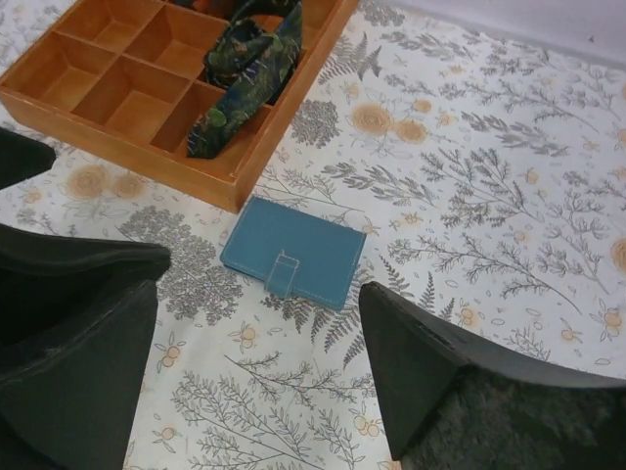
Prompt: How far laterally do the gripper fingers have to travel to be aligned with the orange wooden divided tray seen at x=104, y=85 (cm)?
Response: 14.9 left

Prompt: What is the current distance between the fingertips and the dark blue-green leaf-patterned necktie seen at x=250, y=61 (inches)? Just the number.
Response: 10.9

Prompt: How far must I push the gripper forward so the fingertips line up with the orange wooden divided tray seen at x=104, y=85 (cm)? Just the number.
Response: 29.1

